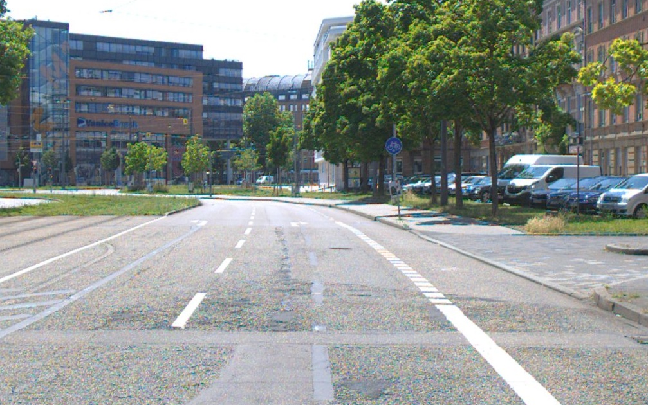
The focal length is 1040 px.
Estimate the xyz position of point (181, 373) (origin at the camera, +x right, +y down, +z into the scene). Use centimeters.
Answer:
(-111, 128, 815)

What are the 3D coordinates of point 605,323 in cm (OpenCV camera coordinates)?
(309, 127, 1144)

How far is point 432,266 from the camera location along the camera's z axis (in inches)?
718

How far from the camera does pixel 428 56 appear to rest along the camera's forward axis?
37.1 meters

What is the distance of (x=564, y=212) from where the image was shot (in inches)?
1359

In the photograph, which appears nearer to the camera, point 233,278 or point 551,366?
point 551,366

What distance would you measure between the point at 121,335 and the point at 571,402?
4609 millimetres

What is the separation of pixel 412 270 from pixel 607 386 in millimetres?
9399

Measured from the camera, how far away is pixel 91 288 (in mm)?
14036

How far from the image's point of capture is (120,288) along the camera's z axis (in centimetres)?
1410

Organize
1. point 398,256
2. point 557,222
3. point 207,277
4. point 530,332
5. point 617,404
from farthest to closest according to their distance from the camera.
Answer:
point 557,222
point 398,256
point 207,277
point 530,332
point 617,404

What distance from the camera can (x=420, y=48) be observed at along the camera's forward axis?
123ft

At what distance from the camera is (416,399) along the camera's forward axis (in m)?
7.35

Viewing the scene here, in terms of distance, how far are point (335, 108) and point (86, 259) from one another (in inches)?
2015

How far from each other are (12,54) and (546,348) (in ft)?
151

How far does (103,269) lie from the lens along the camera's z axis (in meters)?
16.9

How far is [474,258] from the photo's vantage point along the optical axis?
20.5 m

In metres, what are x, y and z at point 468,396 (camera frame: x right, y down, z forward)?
(1.03, 1.32, 7.46)

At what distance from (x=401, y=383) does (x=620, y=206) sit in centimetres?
2793

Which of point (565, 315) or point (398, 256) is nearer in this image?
point (565, 315)

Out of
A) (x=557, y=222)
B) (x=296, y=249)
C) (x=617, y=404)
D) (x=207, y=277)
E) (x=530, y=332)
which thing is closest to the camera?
(x=617, y=404)

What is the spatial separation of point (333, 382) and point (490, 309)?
16.3 feet

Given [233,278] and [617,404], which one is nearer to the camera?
[617,404]
